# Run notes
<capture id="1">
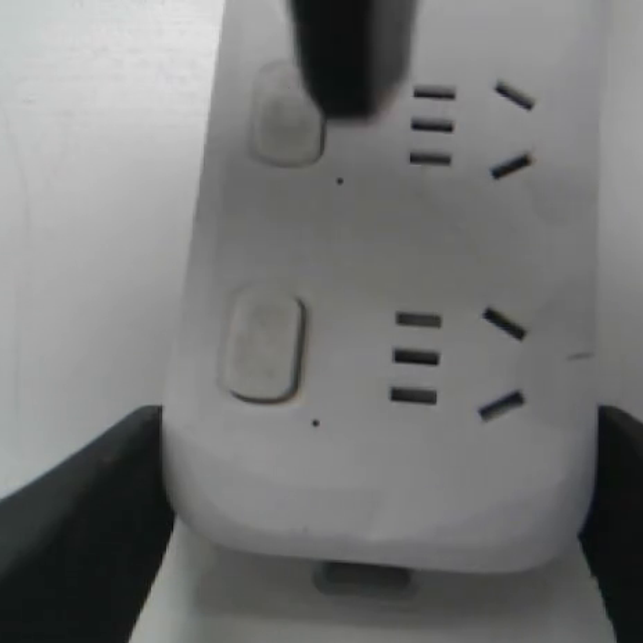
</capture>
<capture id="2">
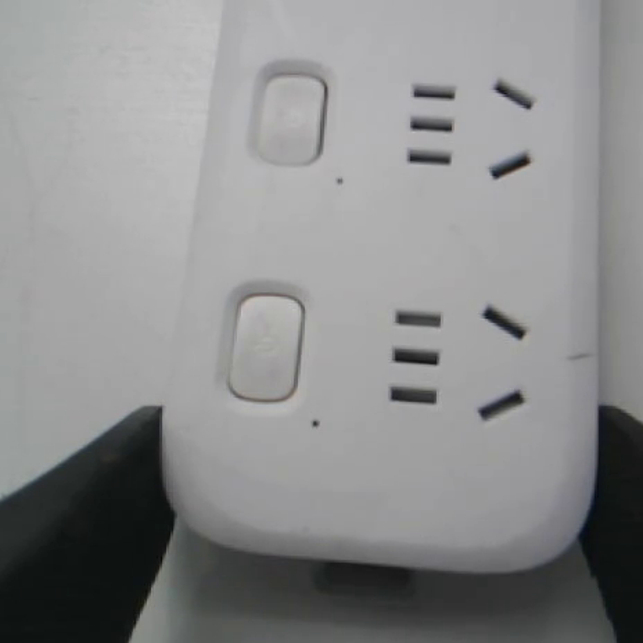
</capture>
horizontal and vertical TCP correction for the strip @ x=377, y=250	Left 0.1 centimetres / up 4.1 centimetres
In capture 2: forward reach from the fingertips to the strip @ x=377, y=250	0.6 centimetres
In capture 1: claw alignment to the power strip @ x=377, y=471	Left 0.1 centimetres / up 1.2 centimetres
